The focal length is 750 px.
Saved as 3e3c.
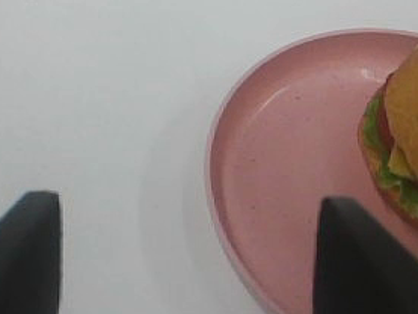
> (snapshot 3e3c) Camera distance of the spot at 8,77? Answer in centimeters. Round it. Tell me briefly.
About 45 centimetres from the camera.
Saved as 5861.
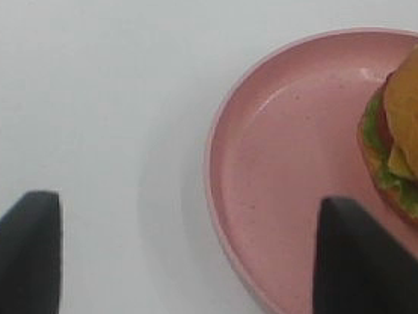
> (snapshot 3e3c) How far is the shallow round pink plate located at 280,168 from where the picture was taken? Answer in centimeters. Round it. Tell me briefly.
Approximately 41 centimetres.
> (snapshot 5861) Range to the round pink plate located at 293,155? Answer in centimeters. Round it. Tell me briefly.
42 centimetres, roughly.
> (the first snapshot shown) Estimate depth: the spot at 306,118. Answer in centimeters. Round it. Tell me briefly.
Approximately 43 centimetres.
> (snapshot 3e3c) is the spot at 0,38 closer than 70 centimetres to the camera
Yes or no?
Yes.
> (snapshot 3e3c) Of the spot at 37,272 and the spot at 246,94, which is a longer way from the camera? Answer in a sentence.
It's the spot at 246,94.
